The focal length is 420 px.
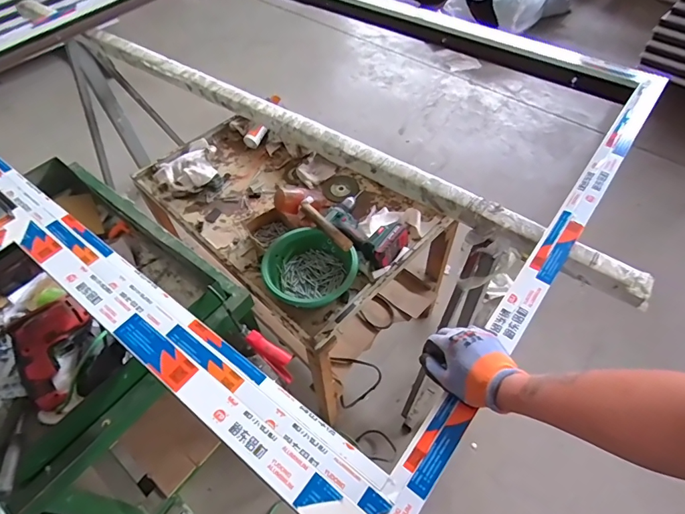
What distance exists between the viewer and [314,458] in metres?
0.533

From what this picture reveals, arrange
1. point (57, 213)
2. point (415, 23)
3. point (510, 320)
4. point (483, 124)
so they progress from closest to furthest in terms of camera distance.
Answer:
point (510, 320)
point (57, 213)
point (415, 23)
point (483, 124)

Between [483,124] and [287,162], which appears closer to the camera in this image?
[287,162]

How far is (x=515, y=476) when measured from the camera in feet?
4.361

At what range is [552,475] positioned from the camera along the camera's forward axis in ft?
4.313

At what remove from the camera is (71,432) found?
2.469 ft

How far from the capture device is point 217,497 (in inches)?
51.92

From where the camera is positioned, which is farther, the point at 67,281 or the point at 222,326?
the point at 222,326

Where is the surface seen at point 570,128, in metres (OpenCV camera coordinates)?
(1.254, -0.709, 2.316)

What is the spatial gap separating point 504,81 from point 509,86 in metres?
0.041

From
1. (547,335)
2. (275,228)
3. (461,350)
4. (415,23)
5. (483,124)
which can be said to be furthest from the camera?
(483,124)

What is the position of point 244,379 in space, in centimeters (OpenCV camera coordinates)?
(-14.0, 17.4, 60.0)

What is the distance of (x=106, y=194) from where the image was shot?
1093mm

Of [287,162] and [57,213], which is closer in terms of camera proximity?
[57,213]

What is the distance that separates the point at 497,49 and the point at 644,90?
0.385 meters

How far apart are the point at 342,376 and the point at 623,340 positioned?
1.243 m

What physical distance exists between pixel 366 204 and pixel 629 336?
1291mm

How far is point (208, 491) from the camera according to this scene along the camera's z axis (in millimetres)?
1320

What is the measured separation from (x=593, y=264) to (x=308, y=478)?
2.072 feet

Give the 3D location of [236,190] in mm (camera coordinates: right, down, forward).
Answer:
(-322, -202, 1278)

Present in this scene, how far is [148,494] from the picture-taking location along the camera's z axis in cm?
115.7

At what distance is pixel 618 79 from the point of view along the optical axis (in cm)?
103.8

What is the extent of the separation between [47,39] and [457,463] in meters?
1.999
